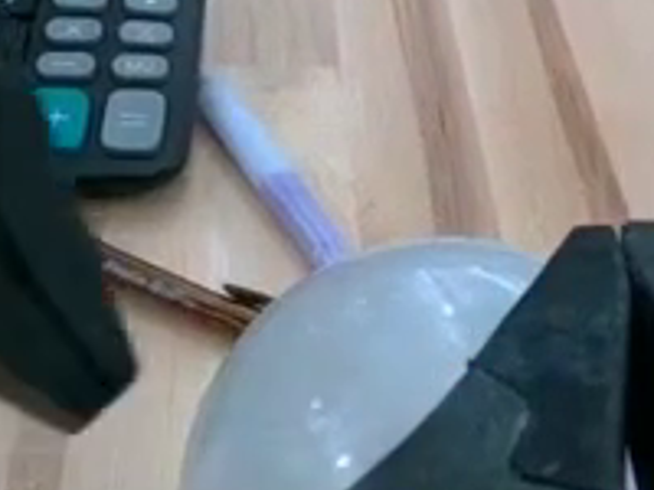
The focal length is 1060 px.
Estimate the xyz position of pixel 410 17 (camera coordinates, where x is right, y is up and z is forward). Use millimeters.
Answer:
(32, 85, 395)

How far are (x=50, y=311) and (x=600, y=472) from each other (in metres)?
0.080

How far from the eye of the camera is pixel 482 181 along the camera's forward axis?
34.3cm

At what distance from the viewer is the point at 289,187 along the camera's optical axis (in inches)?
12.73

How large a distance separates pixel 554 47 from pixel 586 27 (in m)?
0.020

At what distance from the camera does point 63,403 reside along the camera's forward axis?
127mm

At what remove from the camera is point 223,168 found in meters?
0.338

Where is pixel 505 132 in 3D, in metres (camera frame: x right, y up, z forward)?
(0.061, 0.038, 0.358)

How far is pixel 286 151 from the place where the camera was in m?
0.346

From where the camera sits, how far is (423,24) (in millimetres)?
395

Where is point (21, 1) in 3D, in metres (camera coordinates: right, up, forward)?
(-0.093, 0.077, 0.347)

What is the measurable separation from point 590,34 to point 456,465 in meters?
0.360

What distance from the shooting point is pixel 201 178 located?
13.14 inches

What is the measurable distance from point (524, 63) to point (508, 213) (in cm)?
7.6

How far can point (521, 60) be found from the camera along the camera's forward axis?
38.4 cm

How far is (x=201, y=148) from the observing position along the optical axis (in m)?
0.342
